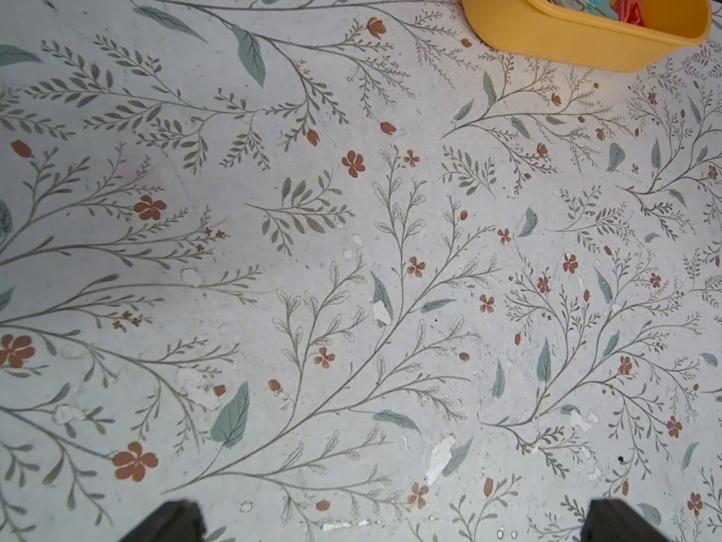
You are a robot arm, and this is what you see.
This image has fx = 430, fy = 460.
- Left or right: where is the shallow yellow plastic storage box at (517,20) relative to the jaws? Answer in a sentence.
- To reach the shallow yellow plastic storage box, the hand has to go right.
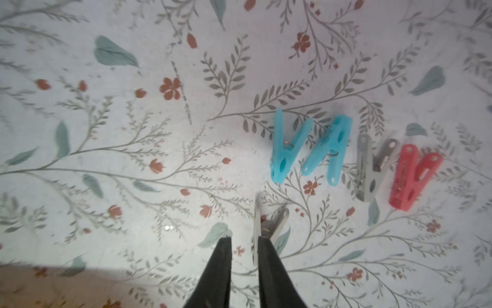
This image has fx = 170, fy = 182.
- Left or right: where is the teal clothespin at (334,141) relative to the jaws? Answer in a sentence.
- To reach the teal clothespin at (334,141), the hand has to go right.
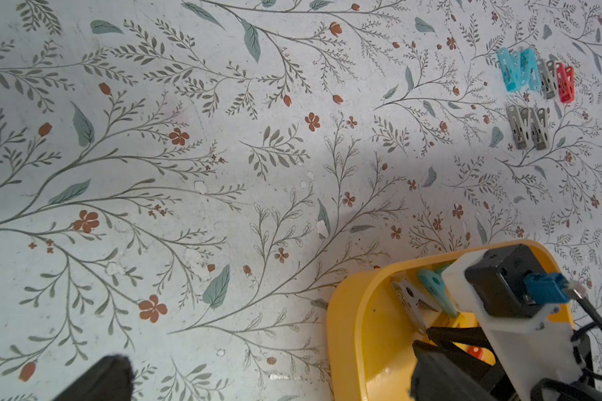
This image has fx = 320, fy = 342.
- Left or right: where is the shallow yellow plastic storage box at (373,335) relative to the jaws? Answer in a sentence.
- To reach the shallow yellow plastic storage box, the hand has to go right.
